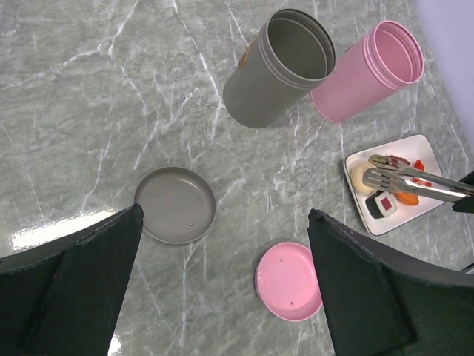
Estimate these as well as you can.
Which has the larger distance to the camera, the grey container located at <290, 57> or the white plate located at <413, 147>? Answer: The white plate
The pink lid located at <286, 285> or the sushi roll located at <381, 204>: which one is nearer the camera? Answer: The pink lid
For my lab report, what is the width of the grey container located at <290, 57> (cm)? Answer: 9.9 cm
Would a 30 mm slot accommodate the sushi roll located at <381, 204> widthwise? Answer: No
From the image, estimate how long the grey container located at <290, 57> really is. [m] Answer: 0.180 m
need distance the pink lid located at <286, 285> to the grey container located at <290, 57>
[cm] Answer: 34.9 cm
